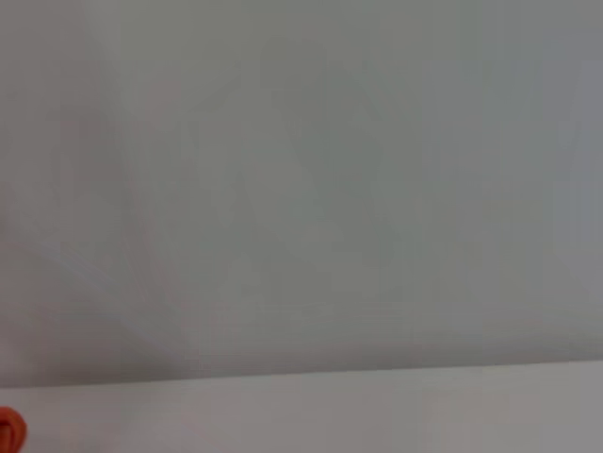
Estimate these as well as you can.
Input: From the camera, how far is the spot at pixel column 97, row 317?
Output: Estimated at 492 mm.
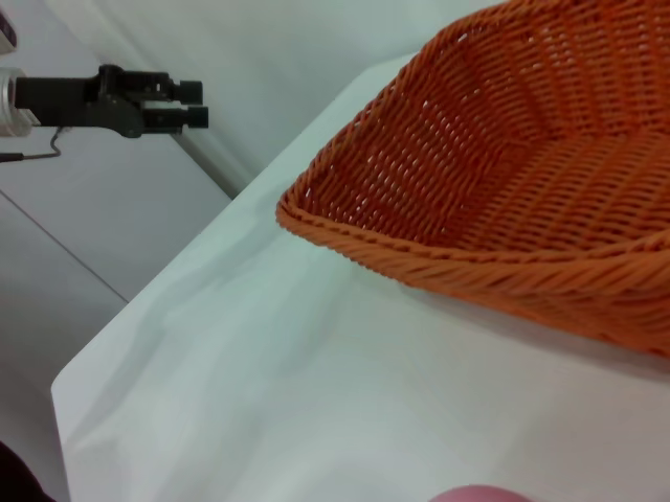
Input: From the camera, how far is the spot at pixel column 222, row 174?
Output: Estimated at 1801 mm.
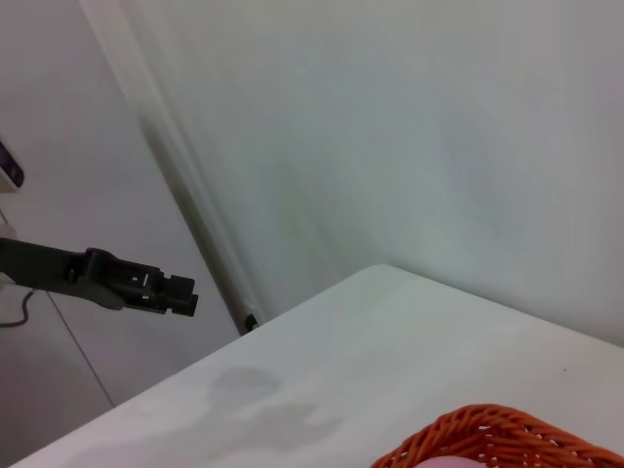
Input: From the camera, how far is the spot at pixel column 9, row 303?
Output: Estimated at 1454 mm.
